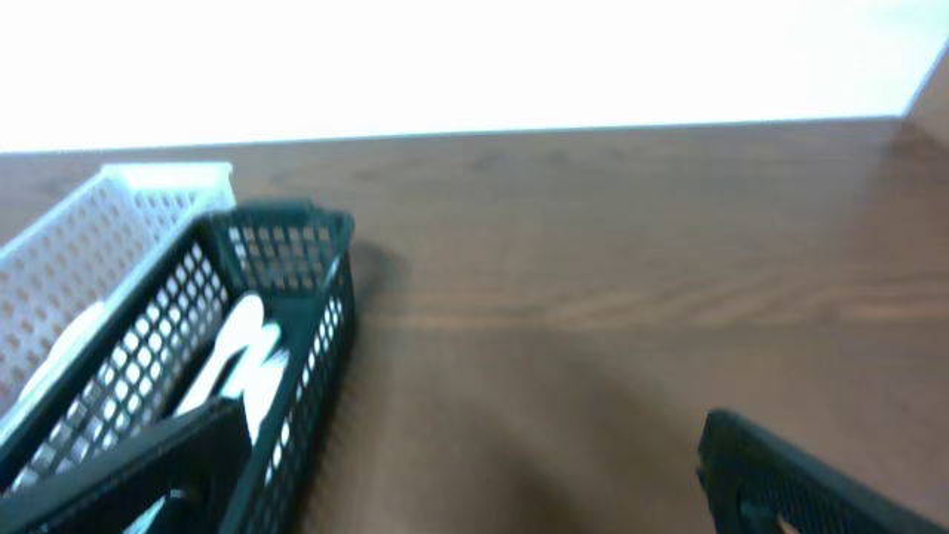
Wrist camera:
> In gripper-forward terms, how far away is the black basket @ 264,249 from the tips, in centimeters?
Estimated 27.6 centimeters.
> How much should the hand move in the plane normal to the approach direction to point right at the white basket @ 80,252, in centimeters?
The sideways and vertical offset from the gripper's axis to the white basket @ 80,252 is 31.8 centimeters to the left and 8.0 centimeters down.
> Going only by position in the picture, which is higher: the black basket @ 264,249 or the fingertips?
In the picture, the black basket @ 264,249 appears higher than the fingertips.
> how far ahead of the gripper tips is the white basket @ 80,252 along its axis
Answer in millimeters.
The white basket @ 80,252: 281 millimeters.
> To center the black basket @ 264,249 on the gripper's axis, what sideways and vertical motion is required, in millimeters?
Go 164 millimeters to the left and 75 millimeters down.
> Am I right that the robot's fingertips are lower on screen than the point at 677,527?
No.
